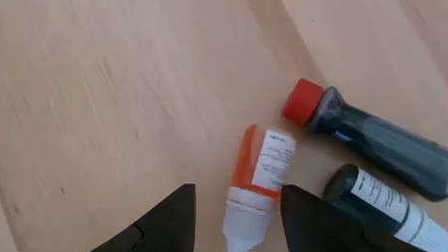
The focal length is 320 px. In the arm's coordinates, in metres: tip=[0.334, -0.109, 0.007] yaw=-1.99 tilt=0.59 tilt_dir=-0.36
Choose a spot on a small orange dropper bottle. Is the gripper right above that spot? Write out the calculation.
Small orange dropper bottle: at (256, 187)
Going straight down, the gripper lands at: (240, 201)
Gap right in the picture ~ 0.005 m
Gap up in the picture ~ 0.004 m
Picture right, in the arm's axes = (cos(yaw), sin(yaw)) = (cos(-1.99), sin(-1.99)) = (-0.407, -0.913)
Picture up, in the arm's axes = (-sin(yaw), cos(yaw)) = (0.913, -0.407)
Move = gap right * picture right + gap up * picture up = 0.005 * (-0.407, -0.913) + 0.004 * (0.913, -0.407) = (0.002, -0.006) m
New position = tip + move = (0.334, -0.109) + (0.002, -0.006) = (0.336, -0.115) m
Length of the move = sqrt(0.002**2 + (-0.006)**2) = 0.006 m
Lined up (within 0.02 m)? 0.006 < 0.02, so yes
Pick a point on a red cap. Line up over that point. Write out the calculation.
Red cap: at (303, 102)
Going straight down, the gripper lands at: (240, 201)
Gap right in the picture ~ 0.023 m
Gap up in the picture ~ 0.035 m
Picture right, in the arm's axes = (cos(yaw), sin(yaw)) = (cos(-1.99), sin(-1.99)) = (-0.407, -0.913)
Picture up, in the arm's axes = (-sin(yaw), cos(yaw)) = (0.913, -0.407)
Move = gap right * picture right + gap up * picture up = 0.023 * (-0.407, -0.913) + 0.035 * (0.913, -0.407) = (0.023, -0.035) m
New position = tip + move = (0.334, -0.109) + (0.023, -0.035) = (0.357, -0.144) m
Length of the move = sqrt(0.023**2 + (-0.035)**2) = 0.042 m
Lined up before the move (within 0.02 m)? 0.042 >= 0.02, so no
